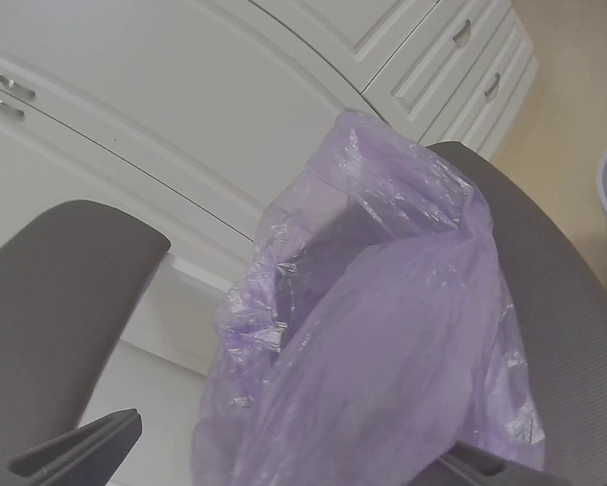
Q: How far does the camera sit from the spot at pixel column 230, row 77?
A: 44.4 centimeters
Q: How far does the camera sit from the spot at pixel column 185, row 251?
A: 51.3 centimeters
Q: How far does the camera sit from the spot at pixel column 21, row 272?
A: 19.1 centimeters
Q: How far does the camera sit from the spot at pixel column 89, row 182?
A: 40.0 centimeters
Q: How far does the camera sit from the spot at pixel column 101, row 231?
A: 30.1 centimeters
